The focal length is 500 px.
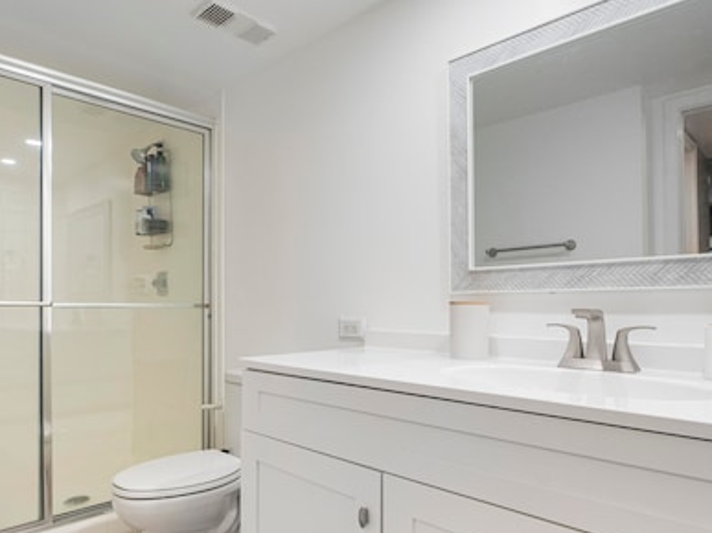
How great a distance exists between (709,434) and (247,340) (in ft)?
6.33

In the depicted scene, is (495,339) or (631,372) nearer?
(631,372)

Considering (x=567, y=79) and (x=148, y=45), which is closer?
(x=567, y=79)

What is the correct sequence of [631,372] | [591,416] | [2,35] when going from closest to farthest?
[591,416] → [631,372] → [2,35]

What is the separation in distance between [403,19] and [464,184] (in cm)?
66

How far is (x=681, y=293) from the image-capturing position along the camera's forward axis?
125 centimetres

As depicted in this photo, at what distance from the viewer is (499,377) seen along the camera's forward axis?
134cm

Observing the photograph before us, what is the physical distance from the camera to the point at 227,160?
2.52 m

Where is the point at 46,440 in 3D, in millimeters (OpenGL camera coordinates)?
(-1356, -762, -2043)

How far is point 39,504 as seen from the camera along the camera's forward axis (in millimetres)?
1969

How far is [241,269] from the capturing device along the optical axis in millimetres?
2405

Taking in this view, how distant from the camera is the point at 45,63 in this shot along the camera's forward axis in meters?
2.26

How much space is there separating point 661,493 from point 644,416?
11cm

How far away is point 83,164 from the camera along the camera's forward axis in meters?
2.34

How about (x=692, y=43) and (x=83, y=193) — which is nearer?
(x=692, y=43)

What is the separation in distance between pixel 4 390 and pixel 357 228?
1.67 meters

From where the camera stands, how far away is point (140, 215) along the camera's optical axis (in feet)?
8.38

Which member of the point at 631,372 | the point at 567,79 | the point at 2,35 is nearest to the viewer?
the point at 631,372

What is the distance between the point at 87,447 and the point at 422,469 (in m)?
1.95

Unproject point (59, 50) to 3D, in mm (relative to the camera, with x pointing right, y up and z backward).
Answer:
(-1293, 932, -2161)

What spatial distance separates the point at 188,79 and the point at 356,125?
1069 mm

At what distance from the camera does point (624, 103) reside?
140 cm

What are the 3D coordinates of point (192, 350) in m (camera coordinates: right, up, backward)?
(-0.88, -0.45, -2.58)
